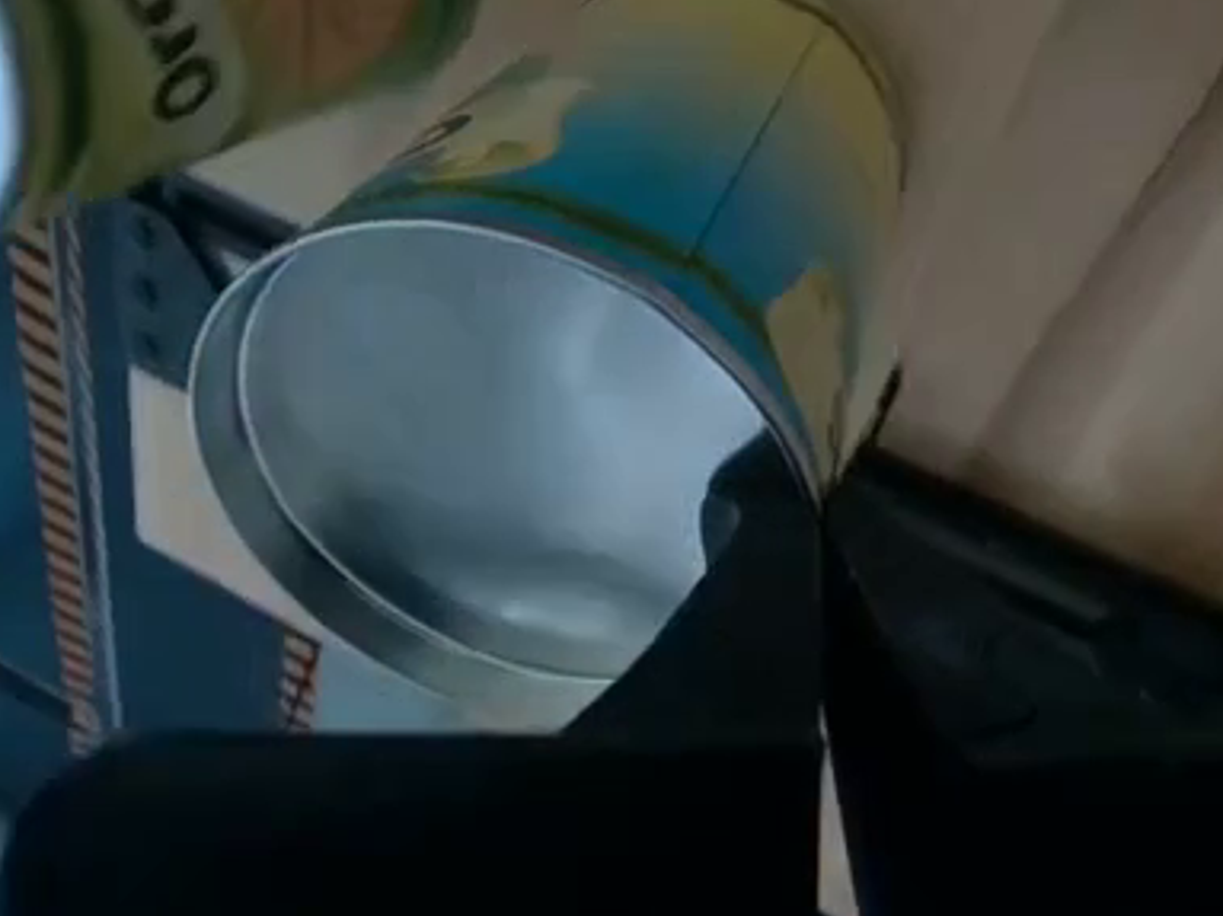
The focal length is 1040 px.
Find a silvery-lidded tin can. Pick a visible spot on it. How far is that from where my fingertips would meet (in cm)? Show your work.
Where the fingertips would meet: at (834, 549), depth ≈ 11.0 cm
Silvery-lidded tin can: at (445, 419), depth ≈ 14.3 cm
Ahead = object depth - fingertip depth = 14.3 - 11.0 = 3.3 cm
Right of the fingertips ≈ -5.1 cm
Down from the fingertips ≈ -1.2 cm
Total distance = √(ahead² + right² + down²) = √(3.3² + (-5.1)² + (-1.2)²) = 6.2 cm
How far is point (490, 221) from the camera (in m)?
0.106
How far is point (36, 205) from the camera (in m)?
0.131
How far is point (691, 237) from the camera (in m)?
0.115
